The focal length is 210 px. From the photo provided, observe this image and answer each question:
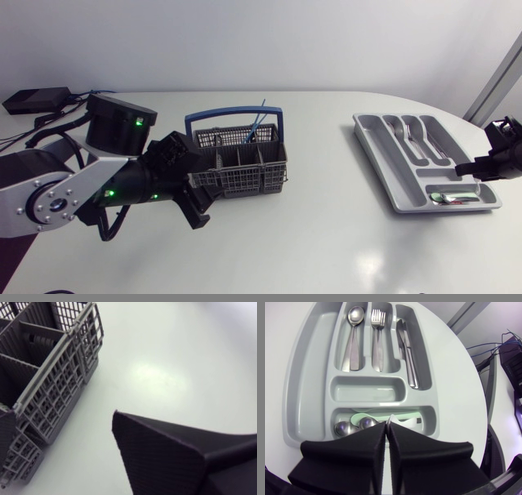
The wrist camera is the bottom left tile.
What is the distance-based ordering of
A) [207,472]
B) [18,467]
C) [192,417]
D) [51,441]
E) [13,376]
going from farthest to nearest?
[192,417] > [51,441] > [13,376] > [18,467] > [207,472]

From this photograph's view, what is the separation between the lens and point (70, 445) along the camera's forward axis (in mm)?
252

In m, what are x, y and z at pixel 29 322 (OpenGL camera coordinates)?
(-0.119, 0.093, -0.223)

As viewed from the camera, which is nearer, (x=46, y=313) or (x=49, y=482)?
(x=49, y=482)

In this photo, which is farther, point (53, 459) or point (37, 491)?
point (53, 459)

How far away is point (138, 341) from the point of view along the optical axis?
1.119ft

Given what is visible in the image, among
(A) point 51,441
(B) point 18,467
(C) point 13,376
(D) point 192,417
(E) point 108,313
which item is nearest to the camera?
(B) point 18,467

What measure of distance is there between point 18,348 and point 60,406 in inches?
3.45

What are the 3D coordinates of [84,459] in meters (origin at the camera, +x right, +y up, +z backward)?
(-0.049, -0.076, -0.245)

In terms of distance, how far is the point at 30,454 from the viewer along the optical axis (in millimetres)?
196

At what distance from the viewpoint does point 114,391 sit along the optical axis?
11.52 inches

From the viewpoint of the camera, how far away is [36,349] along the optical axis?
0.235m

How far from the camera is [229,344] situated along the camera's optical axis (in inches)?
13.75

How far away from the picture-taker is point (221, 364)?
0.325 m

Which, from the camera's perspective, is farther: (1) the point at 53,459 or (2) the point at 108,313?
(2) the point at 108,313

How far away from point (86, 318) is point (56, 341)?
1.74 inches

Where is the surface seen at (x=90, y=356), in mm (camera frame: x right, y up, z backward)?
(-49, 55, -265)

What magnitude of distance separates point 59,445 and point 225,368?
0.920 feet

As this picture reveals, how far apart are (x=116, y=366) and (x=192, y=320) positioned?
0.610 ft

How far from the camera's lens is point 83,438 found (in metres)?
0.257

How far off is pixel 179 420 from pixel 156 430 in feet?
0.700

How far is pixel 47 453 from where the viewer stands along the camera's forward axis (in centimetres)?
24.4

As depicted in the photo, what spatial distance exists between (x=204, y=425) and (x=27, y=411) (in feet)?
0.729
